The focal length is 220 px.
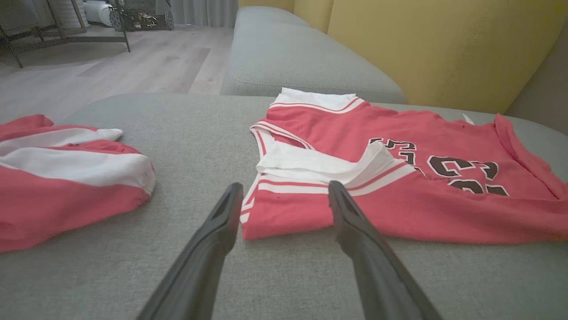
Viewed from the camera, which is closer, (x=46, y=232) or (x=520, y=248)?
(x=46, y=232)

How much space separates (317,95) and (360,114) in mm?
94

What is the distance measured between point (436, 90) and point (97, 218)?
31.40 inches

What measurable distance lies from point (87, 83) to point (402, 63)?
5.421ft

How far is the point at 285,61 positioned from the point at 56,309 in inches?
26.79

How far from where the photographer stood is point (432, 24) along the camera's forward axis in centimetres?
61.6

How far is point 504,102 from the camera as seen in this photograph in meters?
0.640

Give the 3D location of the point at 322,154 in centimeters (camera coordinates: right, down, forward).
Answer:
(4.2, -1.7, 23.8)

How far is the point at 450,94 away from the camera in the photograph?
61.2cm

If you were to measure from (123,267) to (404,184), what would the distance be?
24.5 cm

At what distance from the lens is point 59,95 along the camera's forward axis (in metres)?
1.082

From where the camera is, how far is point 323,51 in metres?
0.775

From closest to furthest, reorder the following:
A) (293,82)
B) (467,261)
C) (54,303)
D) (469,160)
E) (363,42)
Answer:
1. (54,303)
2. (467,261)
3. (469,160)
4. (293,82)
5. (363,42)

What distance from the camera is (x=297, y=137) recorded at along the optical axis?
280mm

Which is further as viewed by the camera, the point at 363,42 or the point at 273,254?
the point at 363,42

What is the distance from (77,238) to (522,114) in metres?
1.056

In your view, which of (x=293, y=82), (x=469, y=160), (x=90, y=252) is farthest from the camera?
(x=293, y=82)

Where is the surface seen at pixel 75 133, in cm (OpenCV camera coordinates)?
(-21.5, -3.8, 21.3)

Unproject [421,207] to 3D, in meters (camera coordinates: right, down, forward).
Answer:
(0.130, 0.036, 0.204)

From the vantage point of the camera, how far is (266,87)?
57.5 cm

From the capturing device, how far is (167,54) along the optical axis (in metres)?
1.833

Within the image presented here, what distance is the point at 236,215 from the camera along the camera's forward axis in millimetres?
89

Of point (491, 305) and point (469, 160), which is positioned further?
point (469, 160)
